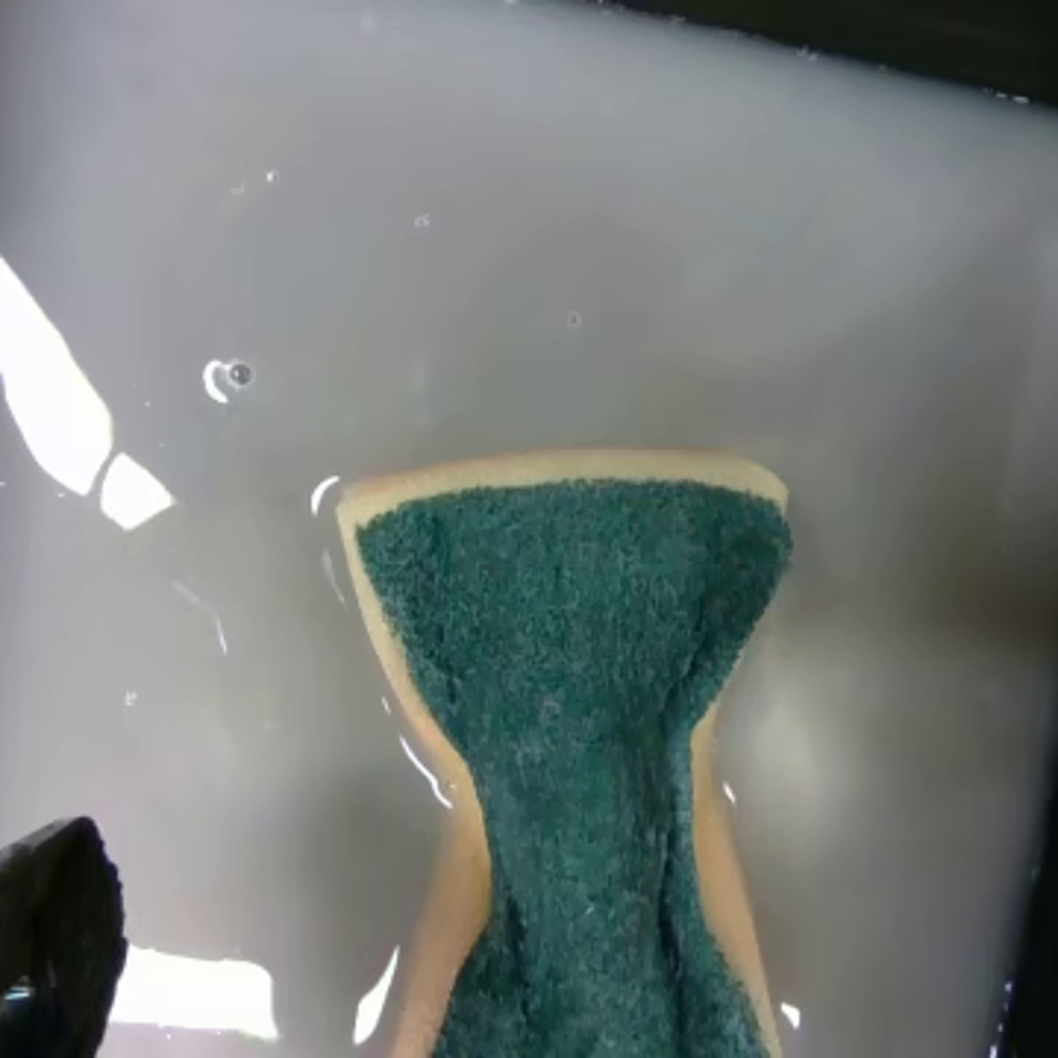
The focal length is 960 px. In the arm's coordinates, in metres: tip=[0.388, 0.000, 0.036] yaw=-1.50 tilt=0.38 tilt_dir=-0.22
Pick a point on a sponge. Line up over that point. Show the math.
Sponge: pixel (565, 571)
Spot straight below the gripper: (578, 838)
Offset right in the picture ~ -0.001 m
Offset up in the picture ~ 0.029 m
Picture right, in the arm's axes = (cos(yaw), sin(yaw)) = (cos(-1.50), sin(-1.50)) = (0.071, -0.997)
Picture up, in the arm's axes = (-sin(yaw), cos(yaw)) = (0.997, 0.071)
Move = offset right * picture right + offset up * picture up = -0.001 * (0.071, -0.997) + 0.029 * (0.997, 0.071) = (0.029, 0.003) m
New position = tip + move = (0.388, 0.000) + (0.029, 0.003) = (0.417, 0.003) m
Distance to move = sqrt(0.029**2 + 0.003**2) = 0.029 m
Lined up before moving (within 0.02 m)? 0.029 >= 0.02, so no
